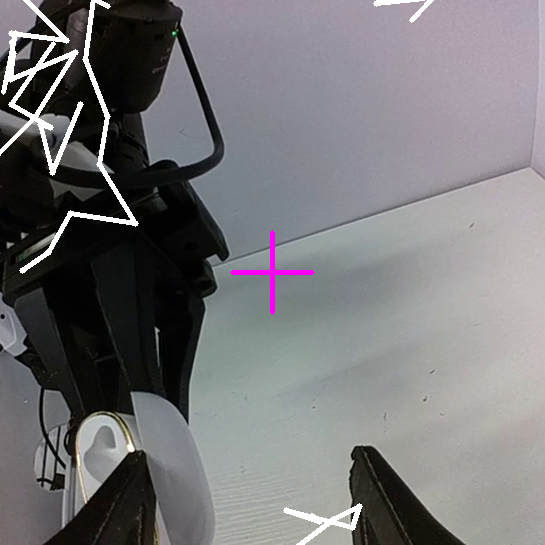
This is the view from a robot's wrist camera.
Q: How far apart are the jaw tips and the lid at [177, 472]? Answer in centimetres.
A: I'd put it at 2.0 centimetres.
